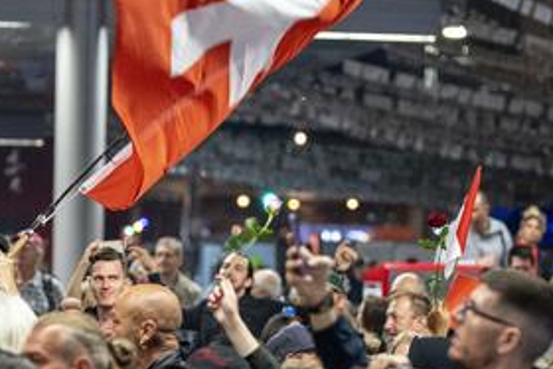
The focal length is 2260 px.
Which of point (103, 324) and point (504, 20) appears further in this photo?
point (504, 20)

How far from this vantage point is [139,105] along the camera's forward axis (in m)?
9.00

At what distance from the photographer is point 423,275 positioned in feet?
61.3

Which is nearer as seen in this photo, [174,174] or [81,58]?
[81,58]

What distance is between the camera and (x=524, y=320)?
21.2ft

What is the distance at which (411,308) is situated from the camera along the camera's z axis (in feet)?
40.0

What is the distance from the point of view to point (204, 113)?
30.1 feet

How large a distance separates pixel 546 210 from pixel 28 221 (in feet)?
74.9

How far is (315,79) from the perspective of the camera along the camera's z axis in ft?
112

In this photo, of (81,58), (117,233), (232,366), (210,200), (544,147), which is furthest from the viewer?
(210,200)

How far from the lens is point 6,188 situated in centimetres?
4752

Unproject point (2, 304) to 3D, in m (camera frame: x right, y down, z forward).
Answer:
(-0.92, 0.40, 7.56)

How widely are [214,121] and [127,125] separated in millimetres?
469

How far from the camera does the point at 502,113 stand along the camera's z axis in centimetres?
4076

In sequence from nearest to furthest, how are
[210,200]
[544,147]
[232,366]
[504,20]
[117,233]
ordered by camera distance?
[232,366]
[504,20]
[117,233]
[544,147]
[210,200]

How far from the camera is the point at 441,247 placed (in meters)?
12.5

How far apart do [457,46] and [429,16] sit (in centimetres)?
670

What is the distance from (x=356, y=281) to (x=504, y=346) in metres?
20.8

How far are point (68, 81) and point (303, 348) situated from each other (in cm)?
1397

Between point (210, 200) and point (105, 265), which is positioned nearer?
point (105, 265)

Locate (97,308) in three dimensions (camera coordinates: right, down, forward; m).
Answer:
(-0.92, 0.64, 11.59)

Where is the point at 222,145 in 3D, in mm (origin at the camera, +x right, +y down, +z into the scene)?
(-1076, -783, 44909)

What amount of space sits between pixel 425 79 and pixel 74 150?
12.5m
